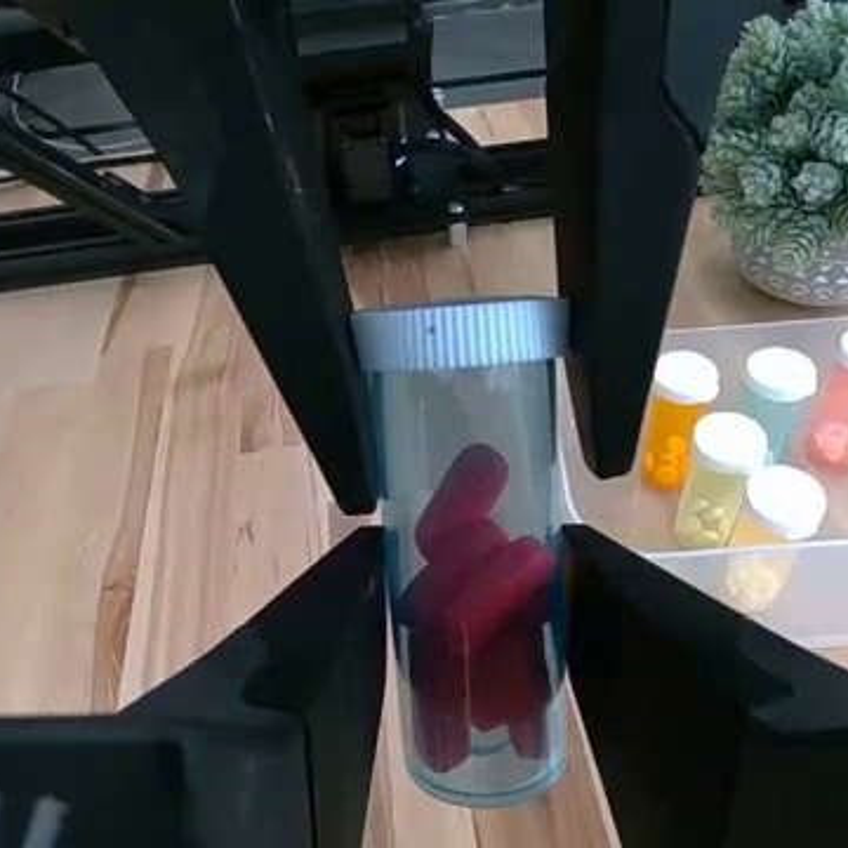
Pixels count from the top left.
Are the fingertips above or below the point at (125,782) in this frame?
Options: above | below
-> above
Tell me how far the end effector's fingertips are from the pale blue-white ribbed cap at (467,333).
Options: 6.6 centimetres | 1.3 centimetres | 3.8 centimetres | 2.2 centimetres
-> 3.8 centimetres
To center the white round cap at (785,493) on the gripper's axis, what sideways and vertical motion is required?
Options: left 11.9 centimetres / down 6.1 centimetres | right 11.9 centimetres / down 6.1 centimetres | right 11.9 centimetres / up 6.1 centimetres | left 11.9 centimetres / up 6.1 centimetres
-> right 11.9 centimetres / down 6.1 centimetres
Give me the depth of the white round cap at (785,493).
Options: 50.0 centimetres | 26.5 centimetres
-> 26.5 centimetres
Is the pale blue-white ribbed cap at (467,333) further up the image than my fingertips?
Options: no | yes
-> yes
